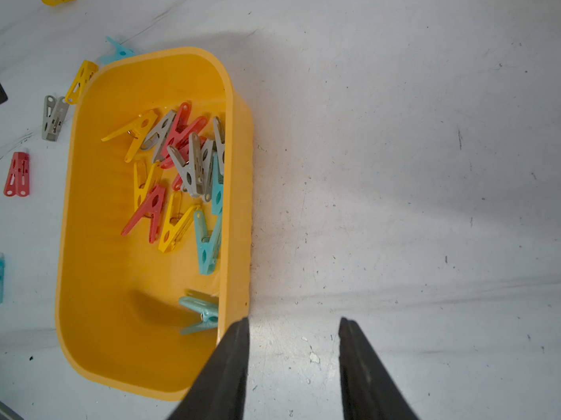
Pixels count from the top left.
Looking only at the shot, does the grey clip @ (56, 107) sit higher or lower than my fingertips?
higher
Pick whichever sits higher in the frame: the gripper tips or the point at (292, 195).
the point at (292, 195)
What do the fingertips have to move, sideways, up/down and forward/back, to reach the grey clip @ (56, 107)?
30.8cm to the left, 1.8cm up, 27.9cm forward
